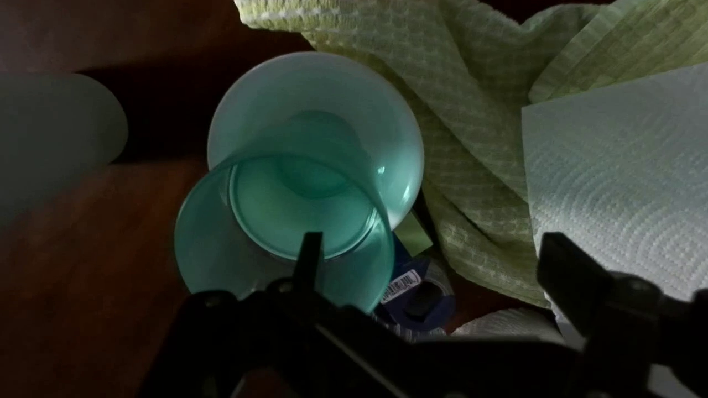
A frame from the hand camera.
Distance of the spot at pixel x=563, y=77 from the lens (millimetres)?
approx. 274 millimetres

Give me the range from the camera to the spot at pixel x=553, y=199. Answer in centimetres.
approx. 27.4 centimetres

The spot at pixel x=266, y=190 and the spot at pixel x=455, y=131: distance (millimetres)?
approx. 131 millimetres

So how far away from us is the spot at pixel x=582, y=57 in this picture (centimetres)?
approx. 27.0 centimetres

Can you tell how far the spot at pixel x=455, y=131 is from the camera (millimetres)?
approx. 254 millimetres

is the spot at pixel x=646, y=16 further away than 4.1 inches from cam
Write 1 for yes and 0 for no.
1

